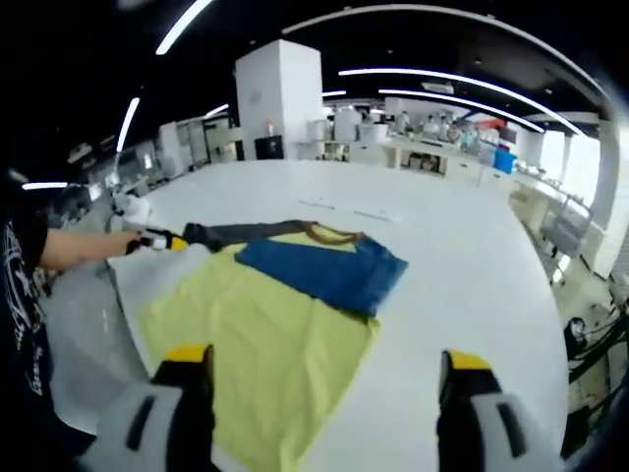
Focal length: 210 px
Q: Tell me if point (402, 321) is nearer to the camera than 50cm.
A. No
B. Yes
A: B
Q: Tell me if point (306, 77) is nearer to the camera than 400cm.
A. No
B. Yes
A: B
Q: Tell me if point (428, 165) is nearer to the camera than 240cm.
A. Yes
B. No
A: B
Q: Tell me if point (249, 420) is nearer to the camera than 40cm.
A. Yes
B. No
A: A
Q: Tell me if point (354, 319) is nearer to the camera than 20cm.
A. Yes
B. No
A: B
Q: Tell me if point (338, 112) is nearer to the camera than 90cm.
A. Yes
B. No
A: B
